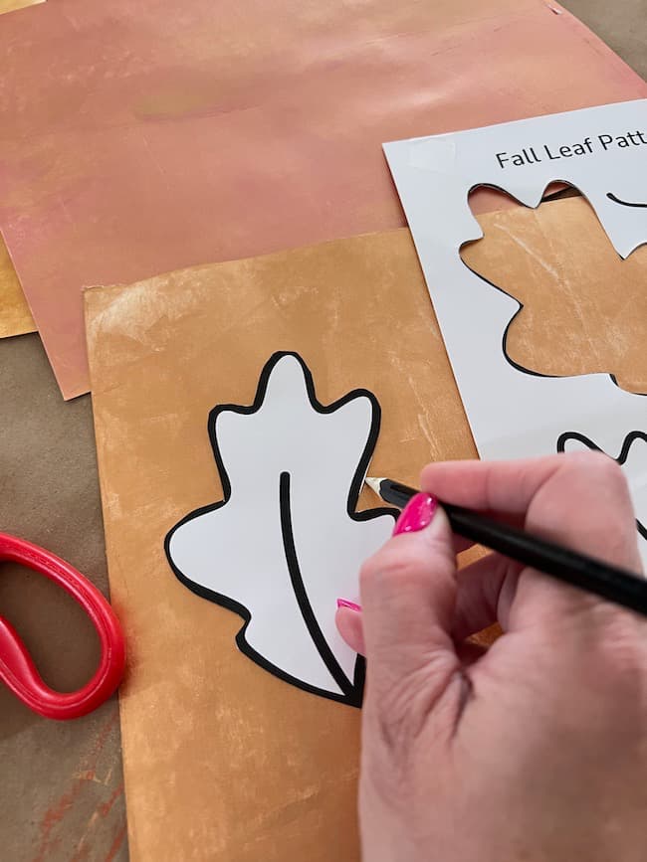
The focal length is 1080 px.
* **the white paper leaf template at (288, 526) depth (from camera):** 0.426 m
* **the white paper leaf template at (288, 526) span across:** 0.085 m
